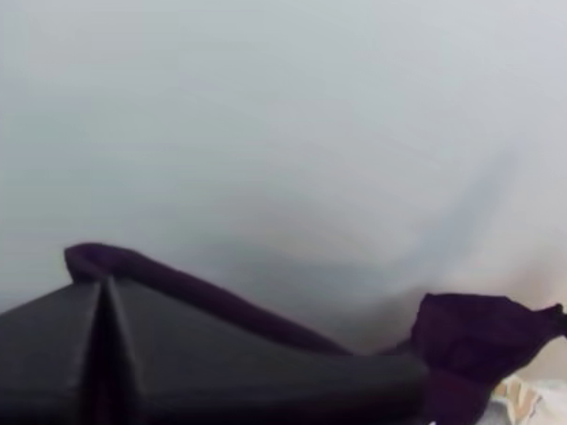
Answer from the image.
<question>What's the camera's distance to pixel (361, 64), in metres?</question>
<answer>Around 0.345 metres</answer>
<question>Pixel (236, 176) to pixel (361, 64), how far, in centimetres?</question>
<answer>Around 13.5 centimetres</answer>
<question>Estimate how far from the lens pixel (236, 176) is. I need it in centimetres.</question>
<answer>Around 38.3 centimetres</answer>
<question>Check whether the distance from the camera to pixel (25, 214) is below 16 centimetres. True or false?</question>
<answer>False</answer>
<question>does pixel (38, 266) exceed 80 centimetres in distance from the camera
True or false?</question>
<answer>False</answer>
